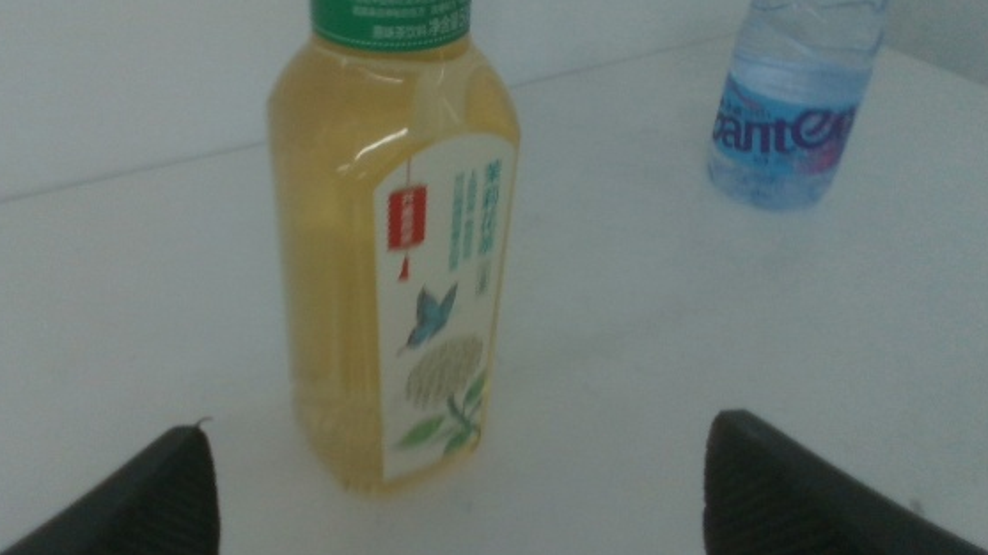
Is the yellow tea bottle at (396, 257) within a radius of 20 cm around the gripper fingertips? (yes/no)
Yes.
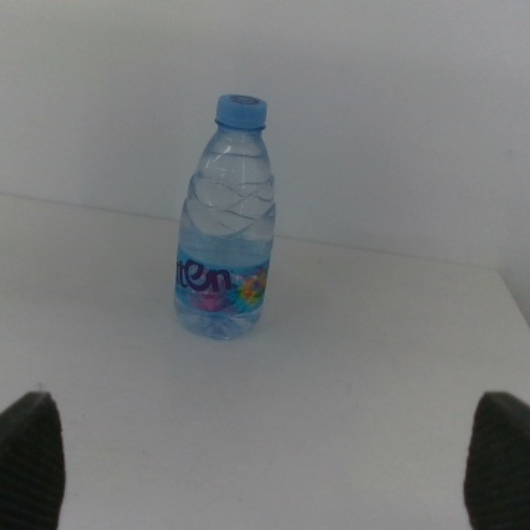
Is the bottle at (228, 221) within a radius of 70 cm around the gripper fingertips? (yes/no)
Yes.
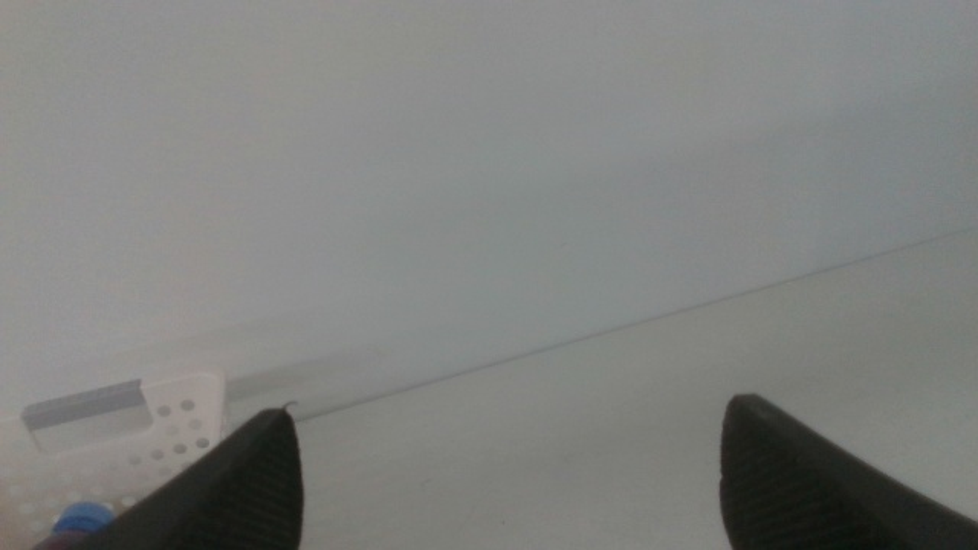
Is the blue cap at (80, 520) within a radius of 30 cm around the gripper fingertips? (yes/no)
No.
